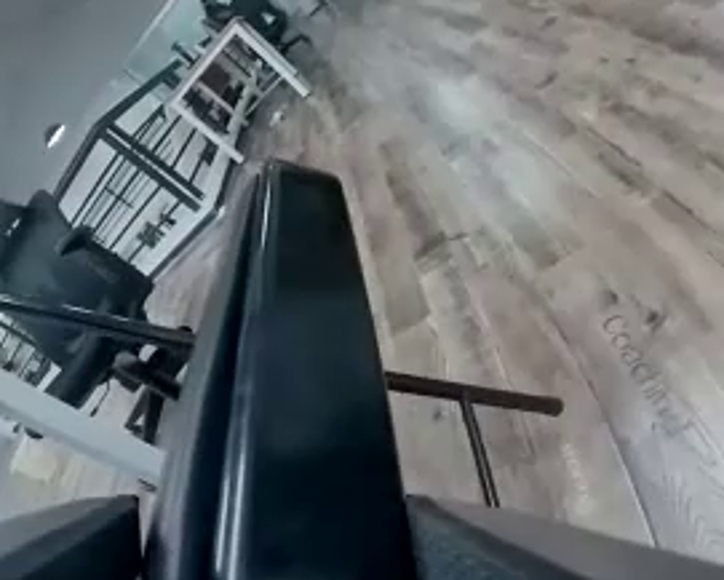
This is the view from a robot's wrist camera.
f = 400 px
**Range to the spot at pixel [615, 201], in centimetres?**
Around 72.7 centimetres.

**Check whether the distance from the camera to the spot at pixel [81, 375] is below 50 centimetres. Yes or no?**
No.

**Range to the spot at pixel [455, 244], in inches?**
Around 37.3 inches.

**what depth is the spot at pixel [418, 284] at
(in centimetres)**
Around 94.9 centimetres.

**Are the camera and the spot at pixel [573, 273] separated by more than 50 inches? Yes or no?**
No.

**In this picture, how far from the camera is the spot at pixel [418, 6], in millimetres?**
Around 2304 millimetres.

